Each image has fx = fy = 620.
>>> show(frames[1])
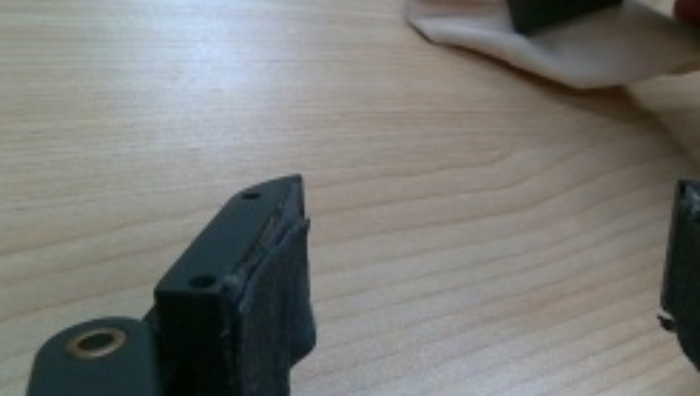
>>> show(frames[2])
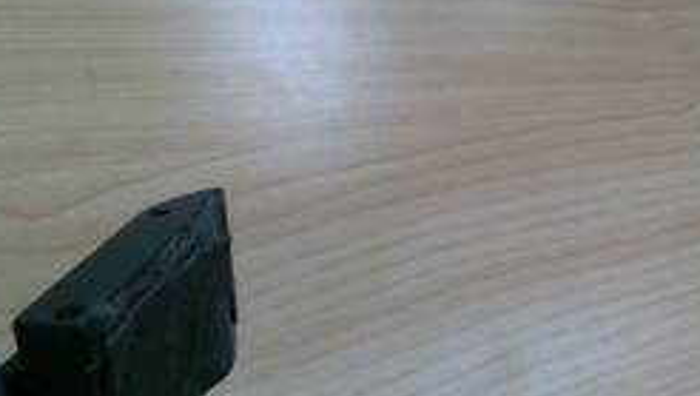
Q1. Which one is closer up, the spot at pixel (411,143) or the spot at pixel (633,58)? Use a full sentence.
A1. Of the spot at pixel (633,58) and the spot at pixel (411,143), the one nearer the lens is the spot at pixel (411,143).

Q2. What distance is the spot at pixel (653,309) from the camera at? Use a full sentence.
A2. The estimated depth of the spot at pixel (653,309) from the camera is 15.6 centimetres.

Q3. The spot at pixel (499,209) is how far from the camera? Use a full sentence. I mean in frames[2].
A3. The z-distance from the camera to the spot at pixel (499,209) is 17.3 centimetres.

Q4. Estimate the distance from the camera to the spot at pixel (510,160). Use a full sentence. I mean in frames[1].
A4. In camera coordinates, the spot at pixel (510,160) has a depth of 18.5 centimetres.

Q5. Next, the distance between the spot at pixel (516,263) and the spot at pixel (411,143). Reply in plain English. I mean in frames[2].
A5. Straight-line distance, the spot at pixel (516,263) to the spot at pixel (411,143): 4.9 centimetres.

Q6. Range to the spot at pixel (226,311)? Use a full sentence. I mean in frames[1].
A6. The distance from the camera to the spot at pixel (226,311) comes out to 6.9 centimetres.

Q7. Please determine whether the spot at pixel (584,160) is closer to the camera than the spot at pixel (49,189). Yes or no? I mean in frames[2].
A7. No

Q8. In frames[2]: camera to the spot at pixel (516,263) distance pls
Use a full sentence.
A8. The distance between the lens and the spot at pixel (516,263) is 16.1 centimetres.

